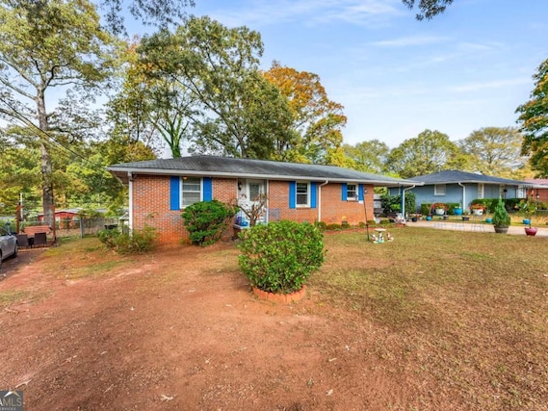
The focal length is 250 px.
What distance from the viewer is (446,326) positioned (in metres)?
3.29

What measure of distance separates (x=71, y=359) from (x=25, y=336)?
1.11m

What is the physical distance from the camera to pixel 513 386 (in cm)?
223

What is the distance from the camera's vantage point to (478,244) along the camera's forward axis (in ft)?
30.3

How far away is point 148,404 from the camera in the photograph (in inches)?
79.6

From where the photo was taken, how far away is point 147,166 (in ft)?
28.8

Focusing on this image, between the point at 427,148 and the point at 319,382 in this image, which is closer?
the point at 319,382

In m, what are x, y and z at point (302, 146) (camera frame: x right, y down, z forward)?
(2.95, -6.07, 25.85)

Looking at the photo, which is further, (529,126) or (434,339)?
(529,126)

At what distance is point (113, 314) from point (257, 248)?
2353mm

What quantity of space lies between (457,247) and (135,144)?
74.8 ft

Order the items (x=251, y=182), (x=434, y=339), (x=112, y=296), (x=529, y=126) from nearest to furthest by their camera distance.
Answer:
(x=434, y=339), (x=112, y=296), (x=251, y=182), (x=529, y=126)

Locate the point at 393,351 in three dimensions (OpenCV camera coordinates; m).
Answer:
(1.29, 1.59, 2.74)

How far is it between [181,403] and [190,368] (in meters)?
0.44

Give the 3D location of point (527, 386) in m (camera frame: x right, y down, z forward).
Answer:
(2.21, 1.58, 2.23)

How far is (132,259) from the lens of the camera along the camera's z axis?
7431 millimetres

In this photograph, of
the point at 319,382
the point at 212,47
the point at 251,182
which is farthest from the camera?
the point at 212,47

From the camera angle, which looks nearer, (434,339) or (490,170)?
(434,339)

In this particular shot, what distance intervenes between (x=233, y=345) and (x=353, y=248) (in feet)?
21.7

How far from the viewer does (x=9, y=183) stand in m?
14.3

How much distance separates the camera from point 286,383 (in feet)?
7.41

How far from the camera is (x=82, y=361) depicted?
2.60m

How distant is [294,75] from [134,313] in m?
25.9
